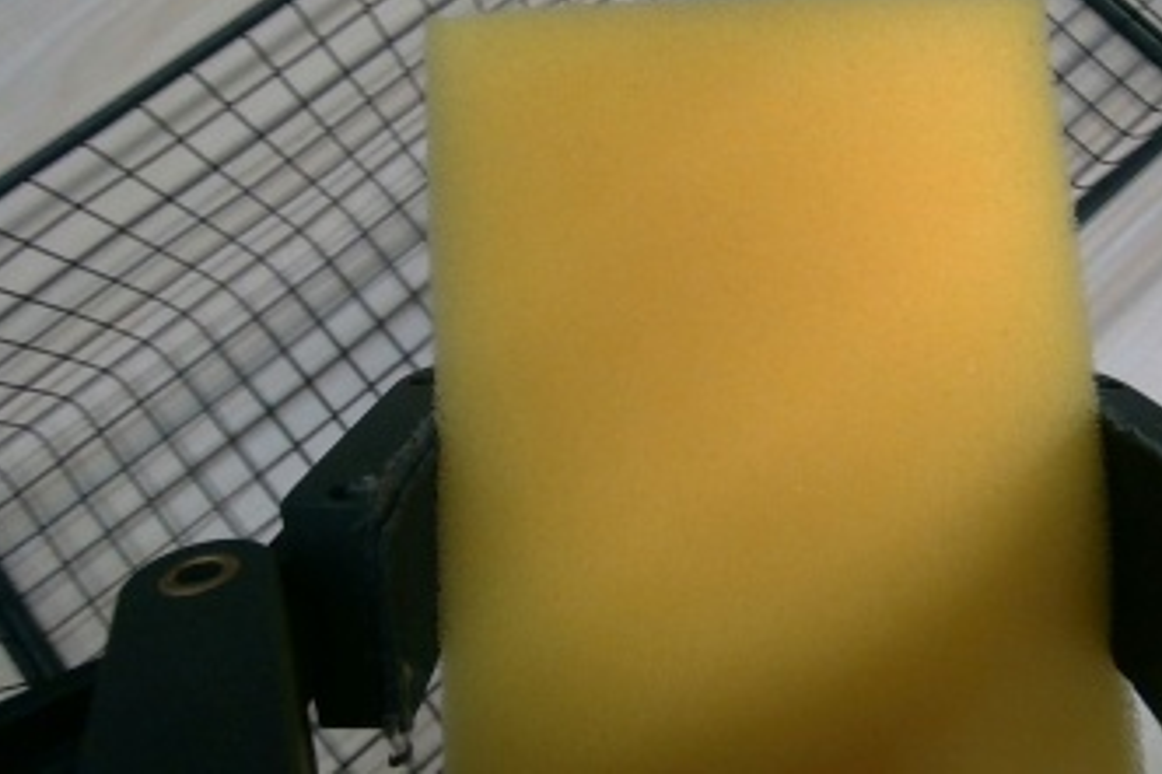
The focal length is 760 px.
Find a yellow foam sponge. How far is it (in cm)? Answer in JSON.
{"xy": [771, 499], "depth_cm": 7.5}
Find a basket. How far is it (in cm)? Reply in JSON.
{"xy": [187, 260], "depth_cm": 22.7}
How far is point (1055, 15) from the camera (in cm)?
24.5
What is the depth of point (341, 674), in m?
0.07
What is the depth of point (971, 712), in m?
0.08
